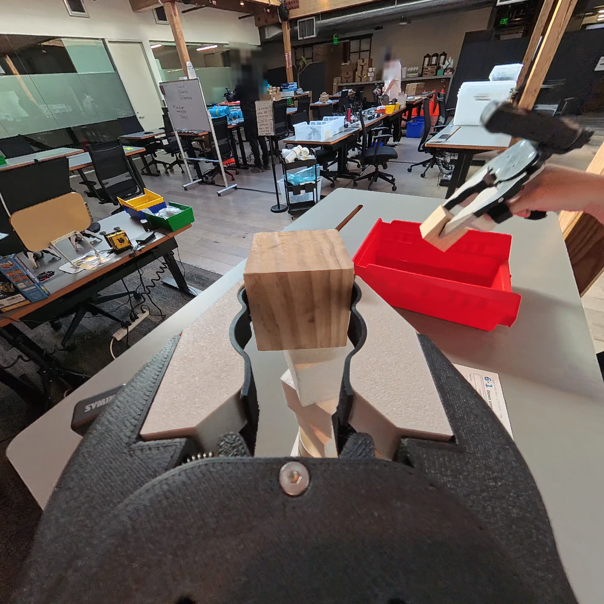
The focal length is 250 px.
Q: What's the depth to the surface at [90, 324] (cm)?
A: 210.6 centimeters, roughly.
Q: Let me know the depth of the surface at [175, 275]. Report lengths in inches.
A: Estimated at 87.8 inches.
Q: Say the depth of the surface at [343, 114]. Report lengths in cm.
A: Roughly 446.8 centimeters.
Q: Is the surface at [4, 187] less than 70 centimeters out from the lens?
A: no
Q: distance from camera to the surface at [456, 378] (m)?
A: 0.075 meters or so.
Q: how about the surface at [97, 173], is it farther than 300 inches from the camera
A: no
